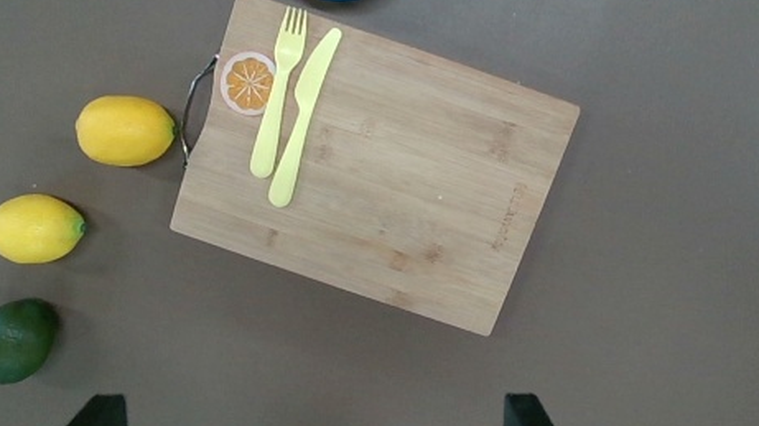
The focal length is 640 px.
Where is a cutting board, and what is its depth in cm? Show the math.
Location: (430, 163)
Endpoints: (209, 109), (533, 224)
Apparent size = sqrt((533 - 209)^2 + (224 - 109)^2) = 344 px
True size: about 32.2 cm
Distance from the camera = focal length * true size / apparent size = 640 * 32.2 / 344 = 59.9 cm
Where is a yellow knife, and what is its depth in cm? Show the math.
Location: (307, 92)
Endpoints: (274, 204), (327, 31)
Apparent size = sqrt((327 - 274)^2 + (204 - 31)^2) = 181 px
True size: about 16.8 cm
Distance from the camera = focal length * true size / apparent size = 640 * 16.8 / 181 = 59.4 cm
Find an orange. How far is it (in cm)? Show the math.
Location: (247, 76)
Endpoints: (236, 110), (255, 52)
Apparent size = sqrt((255 - 236)^2 + (110 - 52)^2) = 61 px
True size: about 5.6 cm
Distance from the camera = focal length * true size / apparent size = 640 * 5.6 / 61 = 58.8 cm
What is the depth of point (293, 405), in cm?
65.4
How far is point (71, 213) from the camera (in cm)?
60.3
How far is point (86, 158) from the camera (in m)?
0.620
